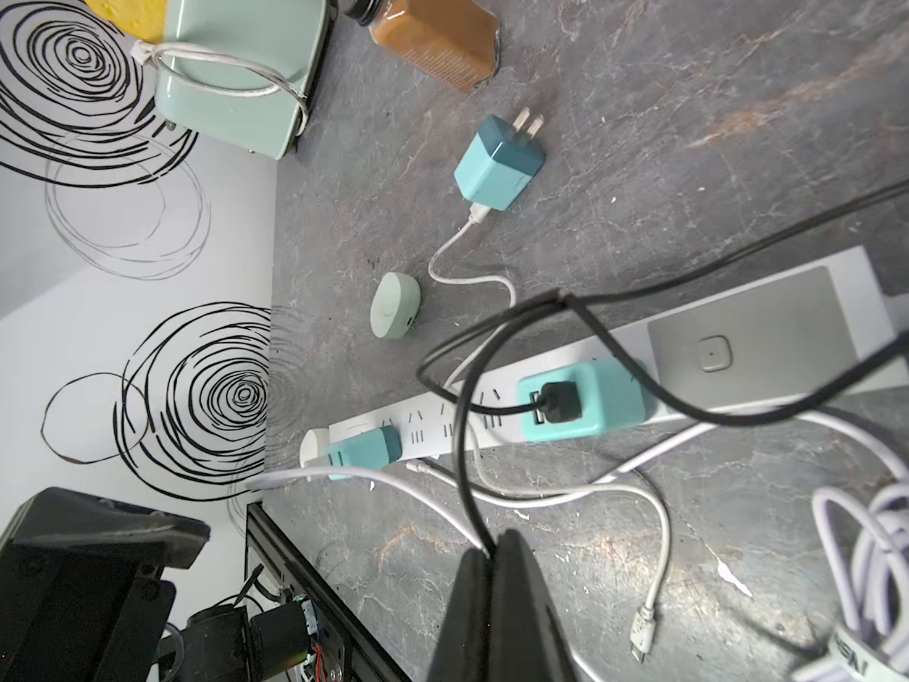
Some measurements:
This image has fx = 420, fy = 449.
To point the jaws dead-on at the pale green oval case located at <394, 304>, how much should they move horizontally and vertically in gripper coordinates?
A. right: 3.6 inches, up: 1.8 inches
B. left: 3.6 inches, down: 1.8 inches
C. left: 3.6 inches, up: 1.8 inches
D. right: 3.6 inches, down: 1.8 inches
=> B
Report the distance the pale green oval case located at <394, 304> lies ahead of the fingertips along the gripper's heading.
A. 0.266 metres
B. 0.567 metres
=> A
